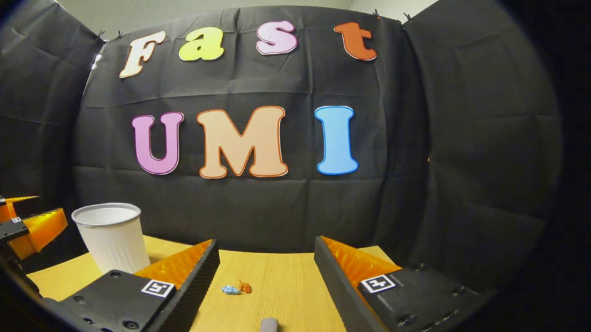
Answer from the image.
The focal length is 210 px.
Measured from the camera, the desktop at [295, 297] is 18.1 in away.
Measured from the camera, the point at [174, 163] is 26.2 in away.
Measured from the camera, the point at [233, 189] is 27.6 in away.
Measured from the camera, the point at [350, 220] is 29.9 in away.
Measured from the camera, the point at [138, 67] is 23.4 in away.
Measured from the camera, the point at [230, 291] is 17.5 in away.
